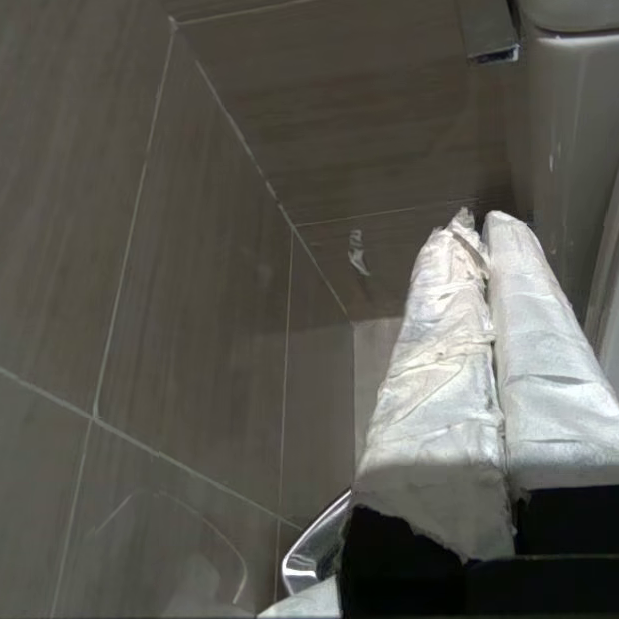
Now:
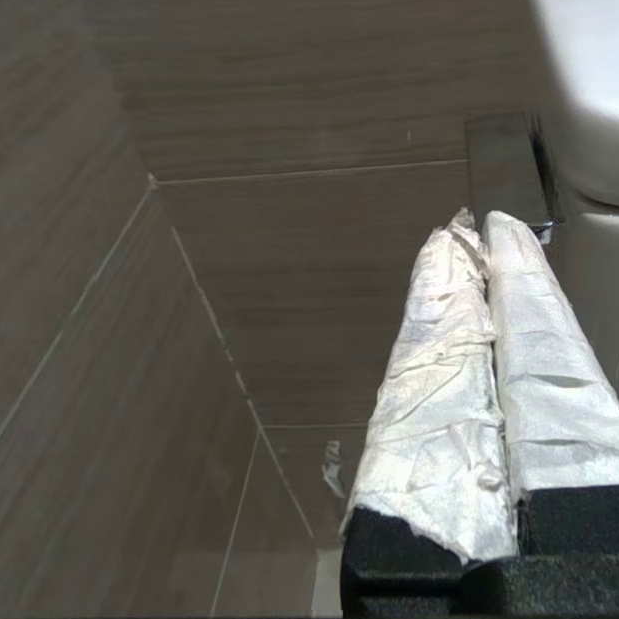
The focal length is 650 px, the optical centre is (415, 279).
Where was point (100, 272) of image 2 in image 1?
[156, 111]
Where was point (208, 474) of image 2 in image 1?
[262, 266]
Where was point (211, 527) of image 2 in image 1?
[272, 306]
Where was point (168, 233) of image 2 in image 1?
[194, 68]
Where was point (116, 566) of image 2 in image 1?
[217, 333]
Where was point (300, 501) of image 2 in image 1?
[332, 284]
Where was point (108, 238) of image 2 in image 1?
[155, 81]
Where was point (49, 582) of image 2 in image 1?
[182, 343]
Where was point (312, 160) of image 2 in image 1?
out of view
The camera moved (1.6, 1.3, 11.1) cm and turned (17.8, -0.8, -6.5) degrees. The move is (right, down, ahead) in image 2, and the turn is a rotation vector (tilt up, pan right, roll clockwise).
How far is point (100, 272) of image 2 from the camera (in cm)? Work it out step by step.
In image 1: (156, 111)
Lens distortion: small
With the camera's turn undone = (156, 111) rotated by (-17.8, 0.8, 6.5) degrees = (184, 290)
Shift in x = 184 − 100 = 84 px
Pixels from centre = 184 − 415 = -231 px
Depth = (focal length × move right − pixels from centre × move ahead) / shift = (650 × 1.6 − (-231) × 11.1) / 84 = (1040 − (-2564.1)) / 84 = 3604.1 / 84 = 42.9 cm
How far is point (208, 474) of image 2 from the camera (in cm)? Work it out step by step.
In image 1: (262, 266)
Lens distortion: small
With the camera's turn undone = (262, 266) rotated by (-17.8, 0.8, 6.5) degrees = (257, 455)
Shift in x = 257 − 208 = 49 px
Pixels from centre = 257 − 415 = -158 px
Depth = (focal length × move right − pixels from centre × move ahead) / shift = (650 × 1.6 − (-158) × 11.1) / 49 = (1040 − (-1753.8)) / 49 = 2793.8 / 49 = 57.0 cm
